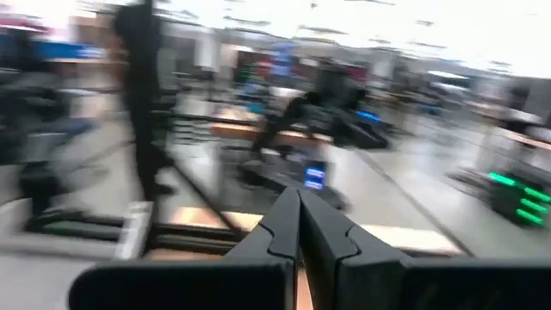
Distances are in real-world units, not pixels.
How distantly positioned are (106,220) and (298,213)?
69.7cm

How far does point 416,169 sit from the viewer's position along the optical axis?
3960 millimetres

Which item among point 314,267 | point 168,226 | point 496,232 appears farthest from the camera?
point 496,232

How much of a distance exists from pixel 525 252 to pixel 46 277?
305.9 centimetres

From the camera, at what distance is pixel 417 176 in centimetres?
365.8

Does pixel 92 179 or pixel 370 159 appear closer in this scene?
pixel 92 179

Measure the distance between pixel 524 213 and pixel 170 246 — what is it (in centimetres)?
342.3

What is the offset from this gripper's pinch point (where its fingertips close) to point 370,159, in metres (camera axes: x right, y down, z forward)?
(1.415, 0.073, 4.045)

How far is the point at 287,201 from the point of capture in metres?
0.092

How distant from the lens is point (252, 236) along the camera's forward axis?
68mm

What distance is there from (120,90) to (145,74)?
54mm

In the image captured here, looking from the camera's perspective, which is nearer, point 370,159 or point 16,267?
point 16,267

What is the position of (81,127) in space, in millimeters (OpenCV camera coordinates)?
(-1806, -240, 2592)

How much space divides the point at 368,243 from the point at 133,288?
5.0 cm

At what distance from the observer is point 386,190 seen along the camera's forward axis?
3.166 meters

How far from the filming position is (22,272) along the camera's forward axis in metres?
0.498

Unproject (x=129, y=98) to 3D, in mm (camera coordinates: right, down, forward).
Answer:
(-264, -100, 506)

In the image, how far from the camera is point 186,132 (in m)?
1.909

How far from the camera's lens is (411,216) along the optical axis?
8.729ft

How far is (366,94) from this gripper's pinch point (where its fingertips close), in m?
0.450

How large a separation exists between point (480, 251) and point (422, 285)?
280.3cm

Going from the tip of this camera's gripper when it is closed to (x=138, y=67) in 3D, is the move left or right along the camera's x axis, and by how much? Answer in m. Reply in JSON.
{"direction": "left", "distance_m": 0.253}

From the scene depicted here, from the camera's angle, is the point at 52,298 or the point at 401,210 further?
the point at 401,210

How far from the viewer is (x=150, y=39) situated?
486 millimetres

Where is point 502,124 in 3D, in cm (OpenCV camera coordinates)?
(276.1, -35.3, 336.0)

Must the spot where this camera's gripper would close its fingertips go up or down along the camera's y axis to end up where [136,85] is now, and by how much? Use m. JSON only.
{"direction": "up", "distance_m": 0.141}

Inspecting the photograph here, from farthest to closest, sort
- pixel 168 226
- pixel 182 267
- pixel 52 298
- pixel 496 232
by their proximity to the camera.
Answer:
1. pixel 496 232
2. pixel 168 226
3. pixel 52 298
4. pixel 182 267
